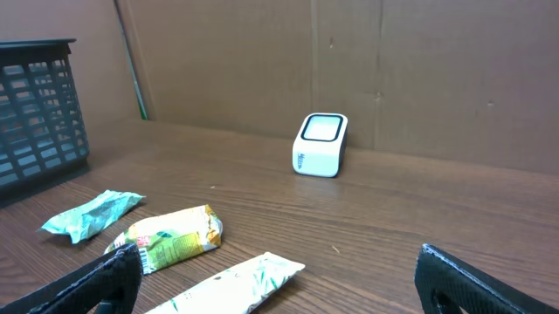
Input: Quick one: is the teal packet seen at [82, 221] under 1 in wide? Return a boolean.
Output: false
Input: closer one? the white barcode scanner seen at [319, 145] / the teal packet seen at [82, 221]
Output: the teal packet
